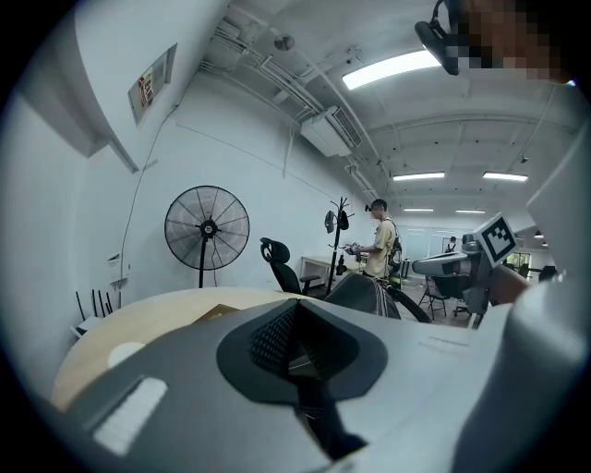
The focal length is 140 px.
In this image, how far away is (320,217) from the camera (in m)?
2.818

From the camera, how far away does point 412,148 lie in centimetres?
239.4

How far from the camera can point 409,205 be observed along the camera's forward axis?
469.3cm

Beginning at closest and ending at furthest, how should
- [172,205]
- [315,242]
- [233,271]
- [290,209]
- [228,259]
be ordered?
[172,205] → [228,259] → [233,271] → [290,209] → [315,242]

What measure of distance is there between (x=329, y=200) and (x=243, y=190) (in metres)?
1.916

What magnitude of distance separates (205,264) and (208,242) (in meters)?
0.223

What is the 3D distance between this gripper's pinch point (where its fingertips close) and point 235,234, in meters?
1.379

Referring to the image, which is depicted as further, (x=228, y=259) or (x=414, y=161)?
(x=414, y=161)

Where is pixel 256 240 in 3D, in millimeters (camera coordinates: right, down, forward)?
(-561, 110, 1868)

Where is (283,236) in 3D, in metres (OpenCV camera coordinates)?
(-0.209, 0.069, 2.203)

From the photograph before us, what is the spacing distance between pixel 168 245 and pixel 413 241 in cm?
648.0

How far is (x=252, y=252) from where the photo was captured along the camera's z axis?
6.043 feet

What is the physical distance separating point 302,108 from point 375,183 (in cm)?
350.4

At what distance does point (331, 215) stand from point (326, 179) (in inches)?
56.98

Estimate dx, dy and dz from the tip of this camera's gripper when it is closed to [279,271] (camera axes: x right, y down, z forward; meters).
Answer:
(-0.128, 0.209, 0.812)

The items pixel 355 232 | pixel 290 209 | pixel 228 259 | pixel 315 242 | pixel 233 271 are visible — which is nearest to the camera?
pixel 228 259

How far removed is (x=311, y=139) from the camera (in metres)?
2.137

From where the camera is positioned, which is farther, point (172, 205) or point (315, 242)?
point (315, 242)

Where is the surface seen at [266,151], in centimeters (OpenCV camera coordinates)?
(-44.7, -119.3, 183.7)

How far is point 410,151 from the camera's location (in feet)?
8.322

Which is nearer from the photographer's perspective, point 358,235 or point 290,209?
point 290,209

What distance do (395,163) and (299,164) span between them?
2.895 metres

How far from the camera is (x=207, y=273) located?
1.410 m

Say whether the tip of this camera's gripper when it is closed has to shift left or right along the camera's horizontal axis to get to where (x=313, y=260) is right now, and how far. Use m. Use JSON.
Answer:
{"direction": "right", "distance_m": 0.280}

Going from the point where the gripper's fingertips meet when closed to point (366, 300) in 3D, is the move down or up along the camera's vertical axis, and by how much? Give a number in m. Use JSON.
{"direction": "down", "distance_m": 0.062}

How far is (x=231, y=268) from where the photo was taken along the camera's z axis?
163.5cm

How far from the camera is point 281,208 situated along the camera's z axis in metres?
2.118
